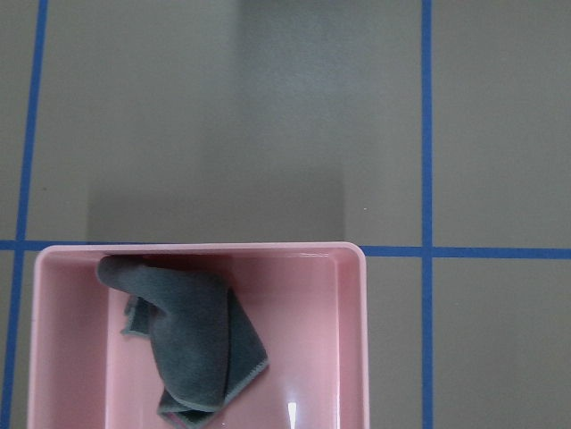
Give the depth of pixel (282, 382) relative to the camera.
0.395 m.
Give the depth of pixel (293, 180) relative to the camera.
0.413 m.
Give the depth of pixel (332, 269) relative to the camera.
0.402 m.
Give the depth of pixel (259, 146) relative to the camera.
0.418 m.
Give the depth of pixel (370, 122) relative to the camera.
0.417 m.
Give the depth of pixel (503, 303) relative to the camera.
0.397 m.
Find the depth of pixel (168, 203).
0.415 m.
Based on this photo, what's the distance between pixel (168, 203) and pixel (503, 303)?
0.343 m.
